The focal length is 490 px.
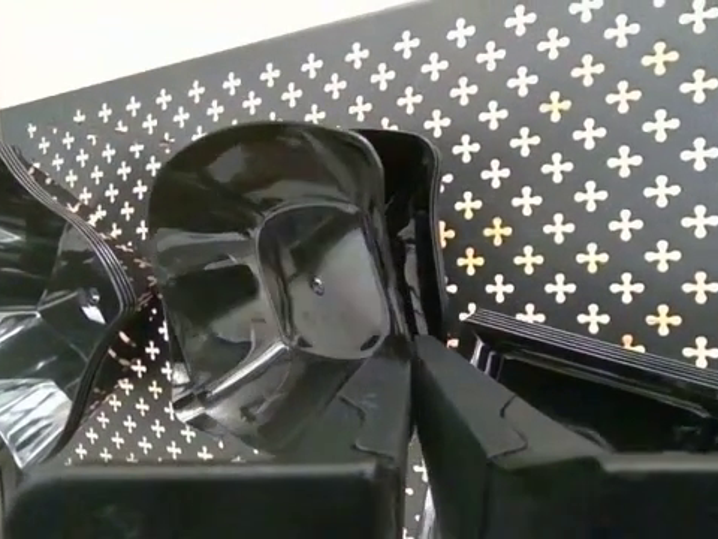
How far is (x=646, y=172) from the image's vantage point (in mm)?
116

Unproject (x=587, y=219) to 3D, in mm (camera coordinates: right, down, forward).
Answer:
(58, -13, 122)

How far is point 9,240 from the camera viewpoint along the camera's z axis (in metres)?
0.186

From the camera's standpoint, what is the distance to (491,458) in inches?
2.25

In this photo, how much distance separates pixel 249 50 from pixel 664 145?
12.7 cm

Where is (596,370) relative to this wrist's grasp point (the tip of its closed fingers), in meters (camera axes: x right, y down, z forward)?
(0.043, 0.005, 0.003)

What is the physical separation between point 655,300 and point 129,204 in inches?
7.20

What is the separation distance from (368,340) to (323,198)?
4.1cm

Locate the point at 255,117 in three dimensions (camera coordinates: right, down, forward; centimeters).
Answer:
(-3.5, -5.1, 16.3)

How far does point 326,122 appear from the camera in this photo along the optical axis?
5.97 inches

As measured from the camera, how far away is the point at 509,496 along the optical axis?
51mm

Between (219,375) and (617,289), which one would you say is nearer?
(617,289)

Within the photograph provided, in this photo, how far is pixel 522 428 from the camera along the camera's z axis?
0.064 metres

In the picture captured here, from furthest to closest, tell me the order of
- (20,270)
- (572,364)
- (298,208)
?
(20,270), (298,208), (572,364)

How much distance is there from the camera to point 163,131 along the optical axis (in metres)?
0.181

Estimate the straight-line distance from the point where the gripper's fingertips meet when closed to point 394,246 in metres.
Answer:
0.037

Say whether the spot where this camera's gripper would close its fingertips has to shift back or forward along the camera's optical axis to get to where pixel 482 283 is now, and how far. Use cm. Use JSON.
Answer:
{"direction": "forward", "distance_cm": 2.5}

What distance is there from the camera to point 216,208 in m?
0.139

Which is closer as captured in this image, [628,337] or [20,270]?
[628,337]

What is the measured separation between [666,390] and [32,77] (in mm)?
524

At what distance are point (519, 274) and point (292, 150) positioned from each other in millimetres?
70

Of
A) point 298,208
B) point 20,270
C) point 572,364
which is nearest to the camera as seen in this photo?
point 572,364

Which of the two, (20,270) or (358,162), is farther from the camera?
(20,270)

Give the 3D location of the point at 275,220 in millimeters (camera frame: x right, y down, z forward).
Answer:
(-23, -14, 138)

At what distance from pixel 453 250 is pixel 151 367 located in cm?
13.1

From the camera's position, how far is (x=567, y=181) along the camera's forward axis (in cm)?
12.4

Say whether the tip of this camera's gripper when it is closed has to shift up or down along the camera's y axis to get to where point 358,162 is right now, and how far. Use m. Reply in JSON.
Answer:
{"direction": "up", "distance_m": 0.046}
